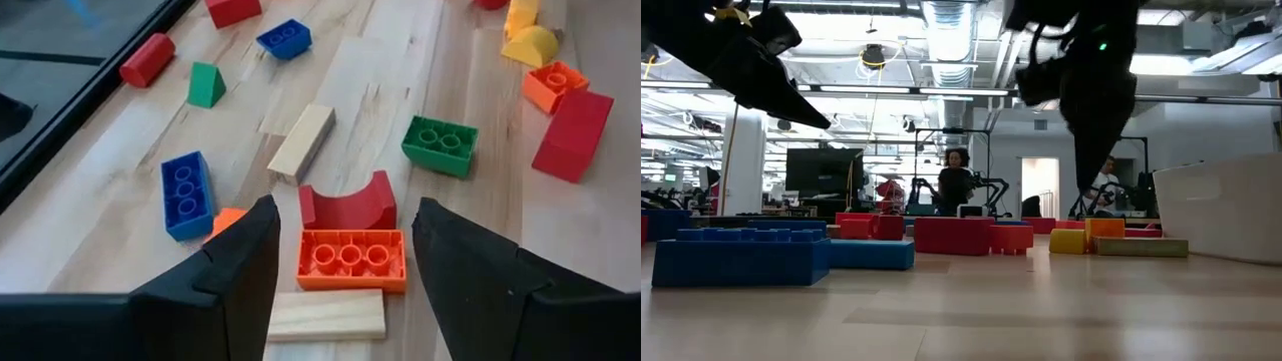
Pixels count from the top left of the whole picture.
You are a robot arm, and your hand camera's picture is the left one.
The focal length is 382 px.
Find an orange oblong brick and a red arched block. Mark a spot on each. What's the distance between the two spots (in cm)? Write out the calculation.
Orange oblong brick: at (353, 261), depth ≈ 23.5 cm
Red arched block: at (347, 203), depth ≈ 26.7 cm
Difference in the image plane ≈ 3.2 cm
Depth difference = 26.7 - 23.5 = 3.2 cm
Total distance = sqrt(difference in the image plane^2 + depth difference^2) = sqrt(3.2^2 + 3.2^2) = 4.5 cm
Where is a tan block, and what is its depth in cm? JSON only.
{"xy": [324, 314], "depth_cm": 21.5}
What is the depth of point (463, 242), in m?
0.08
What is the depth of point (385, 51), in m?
0.38
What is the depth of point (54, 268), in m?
0.28
